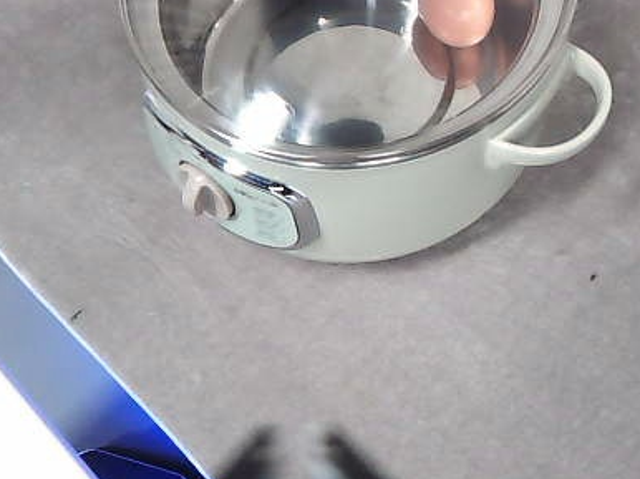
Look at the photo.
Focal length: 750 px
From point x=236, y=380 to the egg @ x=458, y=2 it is 262 millimeters.
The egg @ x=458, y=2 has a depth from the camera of 455 millimeters.
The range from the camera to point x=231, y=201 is 410 millimeters.
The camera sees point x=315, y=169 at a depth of 363 millimeters.
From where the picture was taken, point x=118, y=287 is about 487 millimeters away.
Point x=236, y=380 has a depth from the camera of 457 millimeters.
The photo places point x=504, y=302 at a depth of 468 millimeters.
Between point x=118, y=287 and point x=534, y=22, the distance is 295 millimeters.
